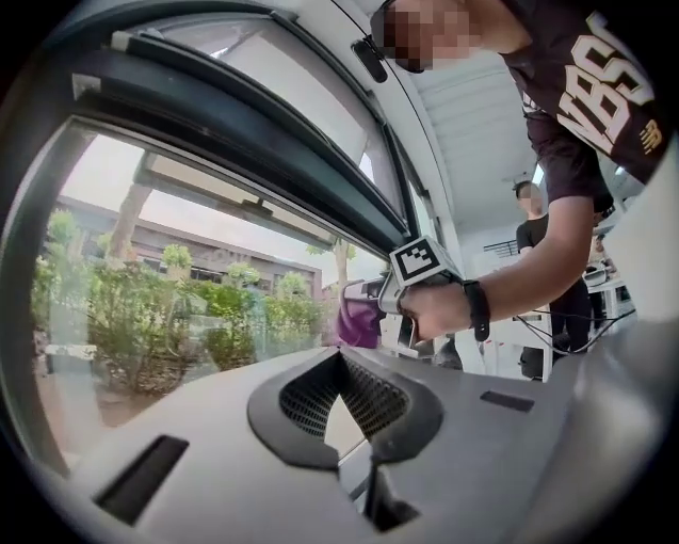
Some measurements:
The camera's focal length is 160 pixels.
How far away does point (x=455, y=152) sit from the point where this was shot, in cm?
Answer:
About 157.4 centimetres
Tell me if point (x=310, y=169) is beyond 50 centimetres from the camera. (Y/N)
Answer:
N
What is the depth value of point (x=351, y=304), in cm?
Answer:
About 28.5 centimetres
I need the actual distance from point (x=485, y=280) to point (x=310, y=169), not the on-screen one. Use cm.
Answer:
About 28.1 centimetres
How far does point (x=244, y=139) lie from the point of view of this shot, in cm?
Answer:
About 14.5 centimetres
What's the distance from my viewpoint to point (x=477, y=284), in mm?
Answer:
About 150 millimetres
